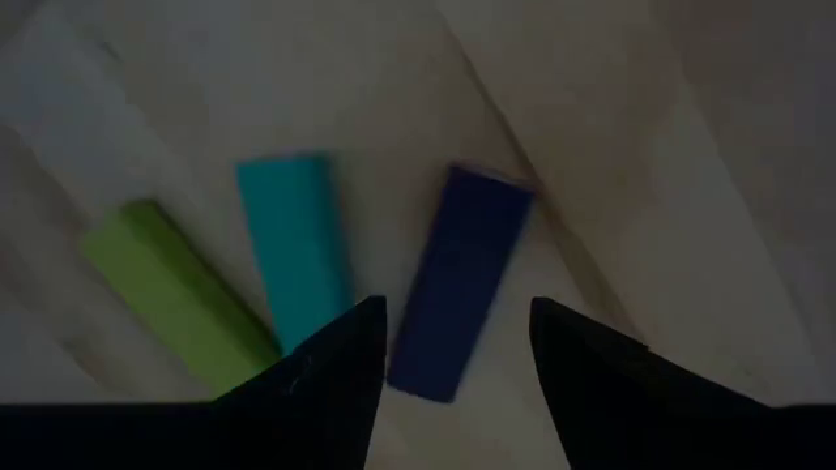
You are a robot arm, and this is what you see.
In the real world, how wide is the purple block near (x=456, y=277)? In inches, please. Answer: Roughly 0.9 inches.
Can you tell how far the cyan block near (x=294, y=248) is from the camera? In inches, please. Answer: 5.0 inches from the camera.
